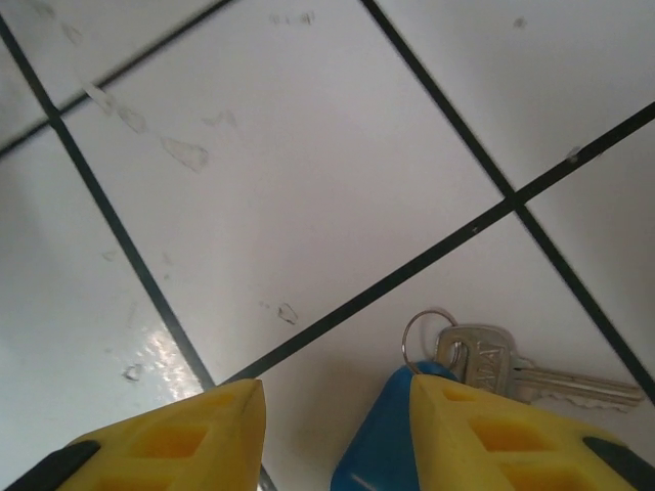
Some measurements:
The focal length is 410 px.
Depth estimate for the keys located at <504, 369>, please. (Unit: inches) 4.2
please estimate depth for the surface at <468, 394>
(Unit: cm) 7.9
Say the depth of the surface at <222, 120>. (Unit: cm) 12.1
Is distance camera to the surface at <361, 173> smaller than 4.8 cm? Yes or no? no
